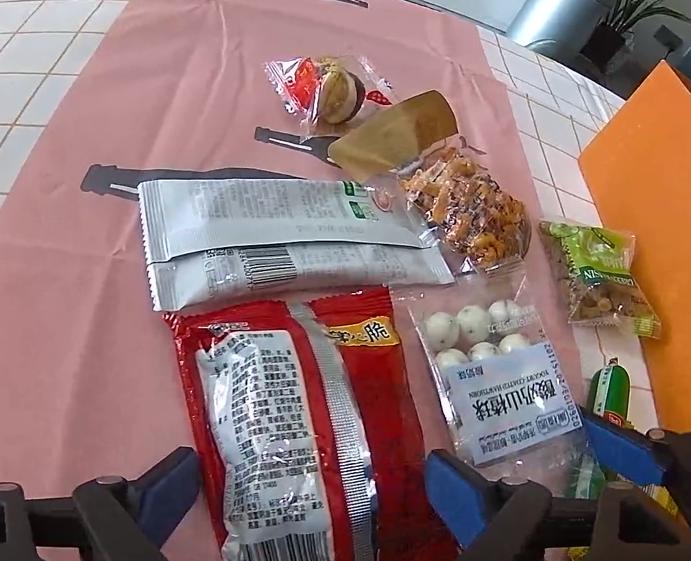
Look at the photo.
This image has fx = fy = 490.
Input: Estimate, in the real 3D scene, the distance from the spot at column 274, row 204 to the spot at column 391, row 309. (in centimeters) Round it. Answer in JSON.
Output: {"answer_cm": 7}
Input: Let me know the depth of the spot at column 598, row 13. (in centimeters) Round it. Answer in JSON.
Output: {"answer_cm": 125}
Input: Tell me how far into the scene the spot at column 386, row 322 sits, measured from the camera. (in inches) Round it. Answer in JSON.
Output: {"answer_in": 7}
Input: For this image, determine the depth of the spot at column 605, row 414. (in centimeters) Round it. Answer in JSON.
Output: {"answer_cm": 20}
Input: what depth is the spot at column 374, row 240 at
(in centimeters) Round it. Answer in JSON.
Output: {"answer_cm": 22}
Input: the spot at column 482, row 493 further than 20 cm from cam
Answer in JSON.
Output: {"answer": false}
